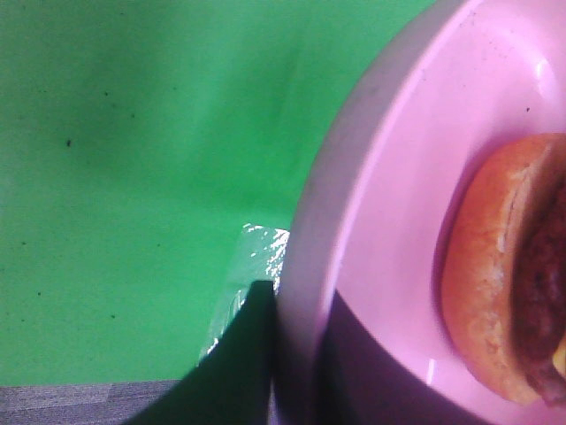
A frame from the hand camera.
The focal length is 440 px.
Q: checking depth order, pixel (256, 17) or the pink plate at (371, 229) nearer the camera?
A: The pink plate at (371, 229).
Q: checking depth order, the burger at (504, 265) or pixel (272, 240) nearer the camera?
A: The burger at (504, 265).
Q: checking depth order, pixel (349, 342) or pixel (325, 31) nearer the camera?
A: Pixel (349, 342).
Q: checking depth order, pixel (274, 195) or pixel (495, 181) nearer the camera?
A: Pixel (495, 181).
Q: Let me know the depth of pixel (532, 374).
A: 5.8 inches.
Q: What's the 3D distance the burger at (504, 265) to the pink plate at (371, 229)?
A: 1.9 inches.
Q: Can you measure pixel (495, 181) to pixel (272, 240)?
A: 7.2 inches.
